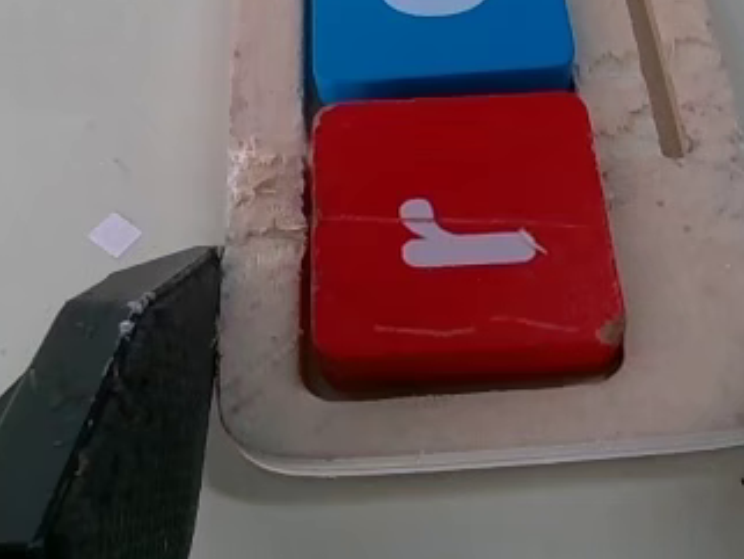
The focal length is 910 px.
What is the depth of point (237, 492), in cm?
8.9
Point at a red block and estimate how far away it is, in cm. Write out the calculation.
Pixel: (464, 265)
Edges: (311, 248), (607, 233)
Apparent size = sqrt((607 - 311)^2 + (248 - 233)^2) = 296 px
Actual size: about 3.0 cm
Distance from the camera = focal length * actual size / apparent size = 910 * 3.0 / 296 = 9.2 cm
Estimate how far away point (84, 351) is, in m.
0.071
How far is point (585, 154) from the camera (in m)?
0.093
